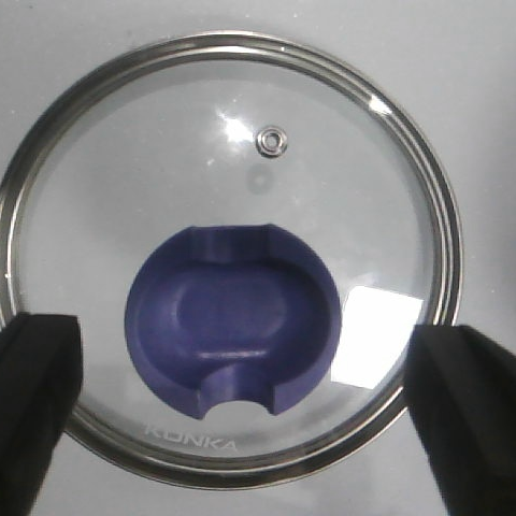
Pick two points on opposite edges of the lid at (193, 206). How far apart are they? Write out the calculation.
True size ≈ 17.7 cm
Endpoints: (100, 68), (357, 448)
Apparent size = sqrt((357 - 100)^2 + (448 - 68)^2) = 459 px
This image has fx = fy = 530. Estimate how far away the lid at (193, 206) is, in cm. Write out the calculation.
Depth = focal length * true size / apparent size = 530 * 17.7 / 459 = 20.4 cm
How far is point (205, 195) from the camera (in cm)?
20.0
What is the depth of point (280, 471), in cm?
21.5
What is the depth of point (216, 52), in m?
0.189
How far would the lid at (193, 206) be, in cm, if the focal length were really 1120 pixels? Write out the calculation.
Depth = focal length * true size / apparent size = 1120 * 17.7 / 459 = 43.2 cm
